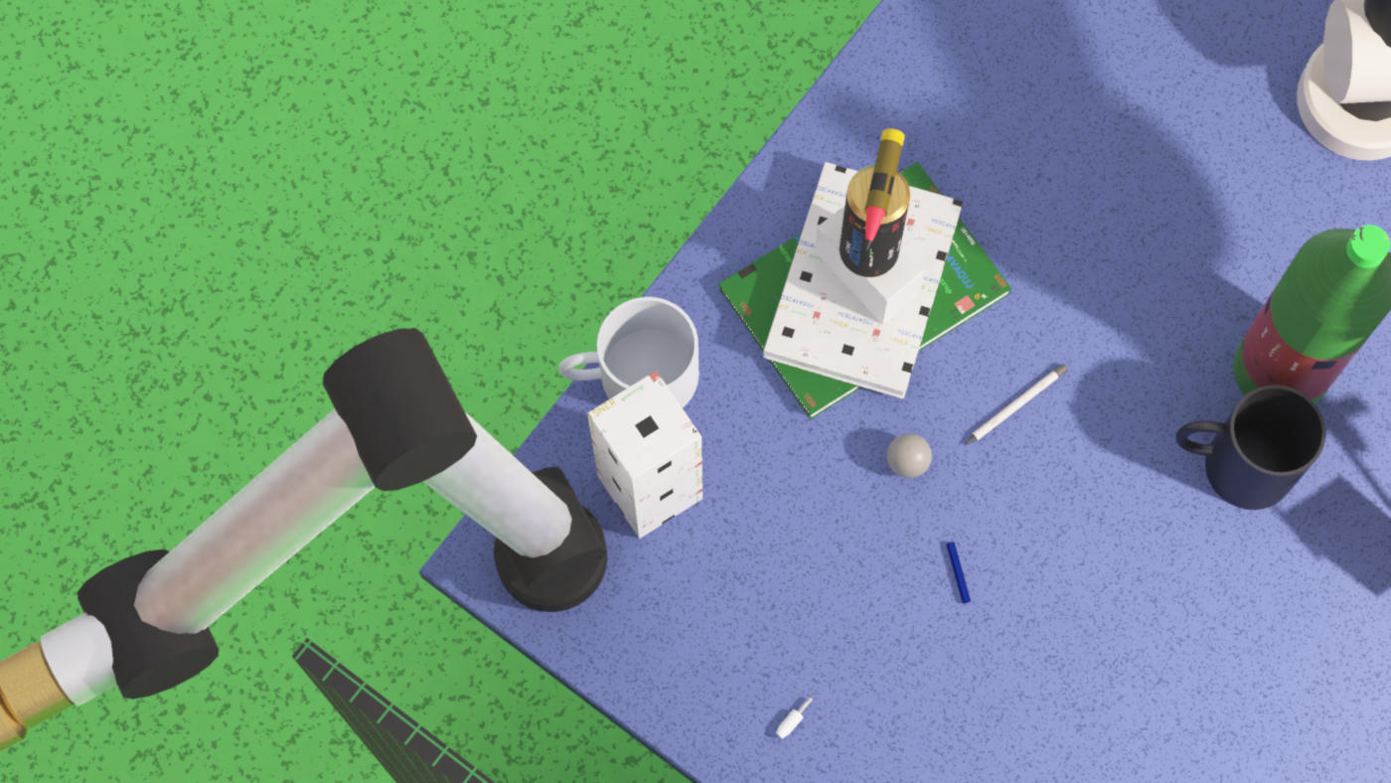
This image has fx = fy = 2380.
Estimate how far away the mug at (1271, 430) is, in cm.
216.0
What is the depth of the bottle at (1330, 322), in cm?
194.9
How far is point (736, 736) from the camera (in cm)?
206.9
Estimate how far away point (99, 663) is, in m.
1.696
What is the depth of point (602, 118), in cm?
319.1
